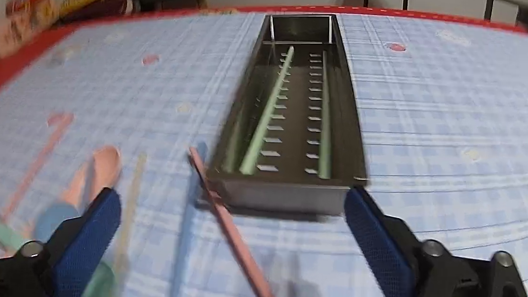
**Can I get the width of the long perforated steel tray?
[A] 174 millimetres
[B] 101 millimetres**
B

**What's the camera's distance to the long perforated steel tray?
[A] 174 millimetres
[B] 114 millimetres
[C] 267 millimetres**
A

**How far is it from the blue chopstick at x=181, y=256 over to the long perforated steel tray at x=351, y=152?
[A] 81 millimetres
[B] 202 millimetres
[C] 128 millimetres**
C

